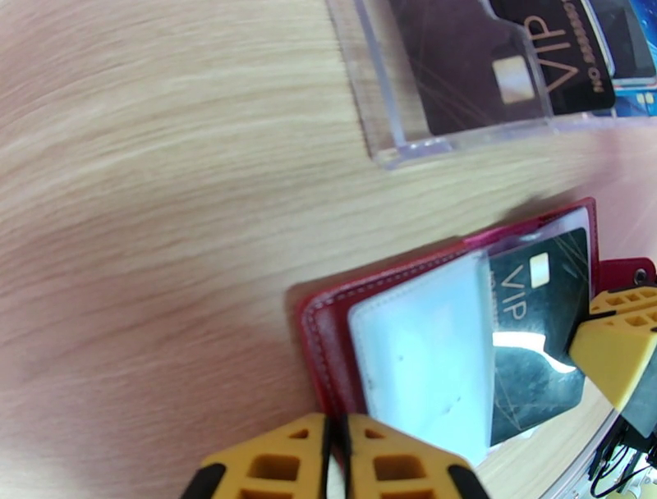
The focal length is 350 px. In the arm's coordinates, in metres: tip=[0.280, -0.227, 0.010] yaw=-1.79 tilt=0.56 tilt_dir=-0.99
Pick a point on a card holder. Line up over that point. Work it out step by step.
Card holder: at (323, 314)
Going straight down, the gripper lands at: (332, 418)
Error right in the image ≈ -0.004 m
Error up in the image ≈ 0.034 m
Image right, in the arm's axes = (cos(yaw), sin(yaw)) = (cos(-1.79), sin(-1.79)) = (-0.217, -0.976)
Image up, in the arm's axes = (-sin(yaw), cos(yaw)) = (0.976, -0.217)
Move = error right × image right + error up × image up = -0.004 × (-0.217, -0.976) + 0.034 × (0.976, -0.217) = (0.034, -0.003) m
Goal = tip + move = (0.280, -0.227) + (0.034, -0.003) = (0.314, -0.230) m
Length of the move = √(0.034² + (-0.003)²) = 0.034 m
Lined up already (within 0.02 m)? 0.034 ≥ 0.02, so no
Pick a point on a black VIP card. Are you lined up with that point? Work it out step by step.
Black VIP card: at (562, 34)
Going straight down, the gripper lands at: (332, 418)
Error right in the image ≈ 0.032 m
Error up in the image ≈ 0.101 m
Image right, in the arm's axes = (cos(yaw), sin(yaw)) = (cos(-1.79), sin(-1.79)) = (-0.217, -0.976)
Image up, in the arm's axes = (-sin(yaw), cos(yaw)) = (0.976, -0.217)
Move = error right × image right + error up × image up = 0.032 × (-0.217, -0.976) + 0.101 × (0.976, -0.217) = (0.092, -0.053) m
Goal = tip + move = (0.280, -0.227) + (0.092, -0.053) = (0.372, -0.280) m
Length of the move = √(0.092² + (-0.053)²) = 0.106 m
Lined up (within 0.02 m)? 0.106 ≥ 0.02, so no
